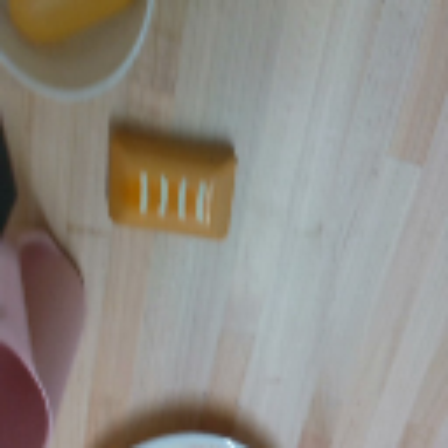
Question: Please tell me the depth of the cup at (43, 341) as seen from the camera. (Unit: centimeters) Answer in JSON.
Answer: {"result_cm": 27.8}

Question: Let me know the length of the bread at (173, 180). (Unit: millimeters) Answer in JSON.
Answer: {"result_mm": 89}

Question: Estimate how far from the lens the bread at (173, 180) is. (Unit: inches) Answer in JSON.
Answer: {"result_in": 12.3}

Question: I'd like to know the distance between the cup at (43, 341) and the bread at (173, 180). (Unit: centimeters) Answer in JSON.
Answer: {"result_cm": 11.7}

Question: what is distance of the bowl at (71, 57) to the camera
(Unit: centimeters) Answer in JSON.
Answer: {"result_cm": 29.4}

